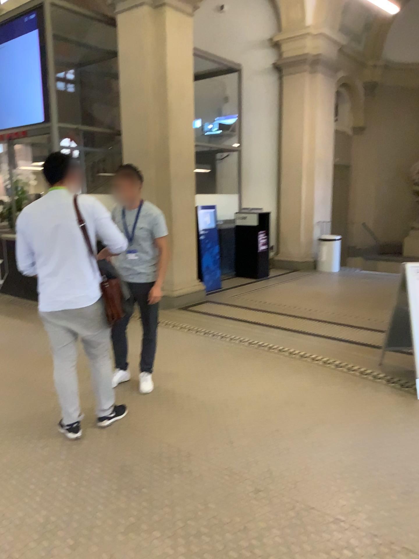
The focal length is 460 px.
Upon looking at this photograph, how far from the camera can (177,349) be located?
471cm

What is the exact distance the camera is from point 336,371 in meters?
4.07

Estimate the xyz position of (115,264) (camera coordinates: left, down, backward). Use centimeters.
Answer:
(68, -10, -335)

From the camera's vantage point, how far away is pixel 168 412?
3.33 metres

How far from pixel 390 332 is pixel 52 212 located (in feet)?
10.6

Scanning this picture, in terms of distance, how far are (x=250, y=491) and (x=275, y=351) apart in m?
2.19

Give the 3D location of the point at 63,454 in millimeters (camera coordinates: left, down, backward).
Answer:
(893, 1070, -2812)

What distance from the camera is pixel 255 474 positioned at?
259 centimetres

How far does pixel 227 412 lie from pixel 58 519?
1.40 metres

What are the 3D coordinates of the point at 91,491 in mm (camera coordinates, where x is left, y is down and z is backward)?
(629, 1130, -2453)

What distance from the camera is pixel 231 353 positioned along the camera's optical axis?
4555 millimetres

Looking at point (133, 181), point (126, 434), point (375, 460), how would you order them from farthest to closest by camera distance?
point (133, 181), point (126, 434), point (375, 460)

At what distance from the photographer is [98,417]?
3.12 metres

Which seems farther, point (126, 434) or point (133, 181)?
point (133, 181)

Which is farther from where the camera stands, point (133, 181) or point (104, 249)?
point (133, 181)

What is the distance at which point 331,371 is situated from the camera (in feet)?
13.4

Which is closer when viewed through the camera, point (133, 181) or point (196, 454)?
point (196, 454)

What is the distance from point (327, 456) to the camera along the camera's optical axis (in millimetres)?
2756

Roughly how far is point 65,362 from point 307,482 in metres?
1.62

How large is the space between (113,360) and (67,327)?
1241 mm

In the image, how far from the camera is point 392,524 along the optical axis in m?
2.19

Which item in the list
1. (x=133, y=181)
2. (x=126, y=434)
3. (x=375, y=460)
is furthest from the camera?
(x=133, y=181)

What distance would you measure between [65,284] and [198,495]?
1.41 meters
